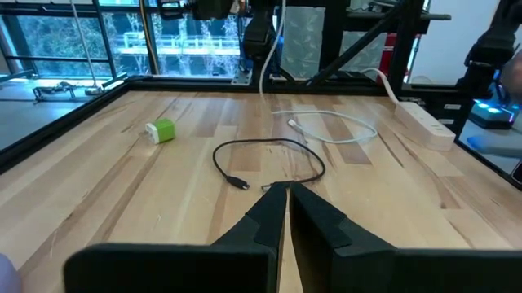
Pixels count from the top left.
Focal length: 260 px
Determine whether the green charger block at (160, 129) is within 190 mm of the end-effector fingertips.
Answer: no
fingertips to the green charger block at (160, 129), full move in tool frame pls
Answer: 191 mm left; 70 mm down; 347 mm forward
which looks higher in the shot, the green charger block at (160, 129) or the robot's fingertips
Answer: the green charger block at (160, 129)
